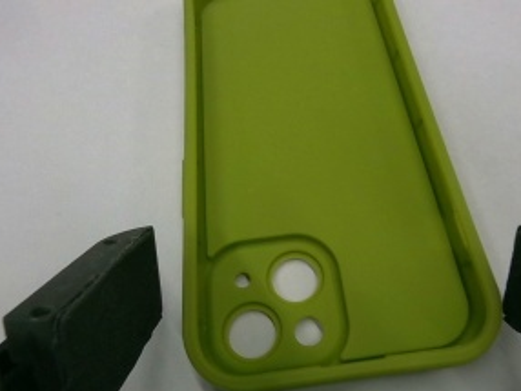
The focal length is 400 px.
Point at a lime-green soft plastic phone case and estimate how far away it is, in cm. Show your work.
Position in the image: (321, 188)
Edges: (184, 196), (461, 196)
Apparent size = 461 - 184 = 277 px
Physical size: about 8.0 cm
Distance from the camera = focal length * physical size / apparent size = 400 * 8.0 / 277 = 11.6 cm
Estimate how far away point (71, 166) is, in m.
0.13
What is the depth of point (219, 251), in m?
0.11
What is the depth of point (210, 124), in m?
0.13
